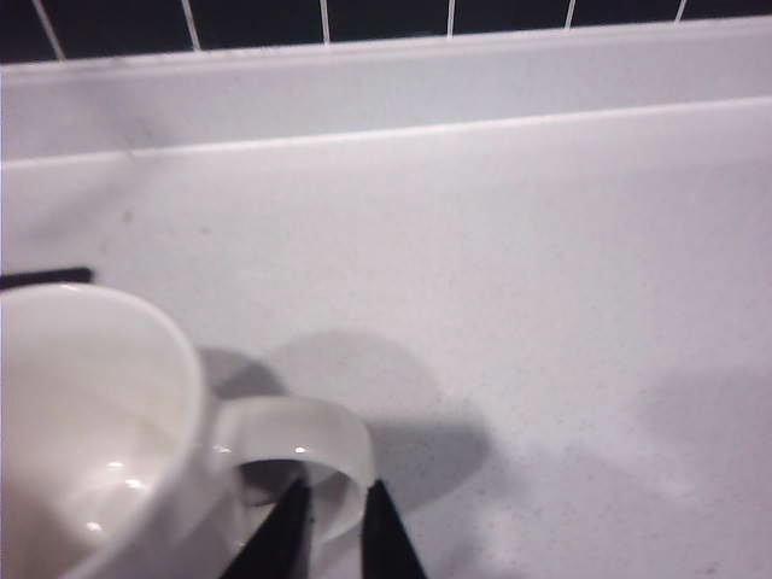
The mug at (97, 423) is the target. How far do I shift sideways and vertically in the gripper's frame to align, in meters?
left by 0.088 and down by 0.049
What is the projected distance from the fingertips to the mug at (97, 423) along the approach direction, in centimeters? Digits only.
6.5
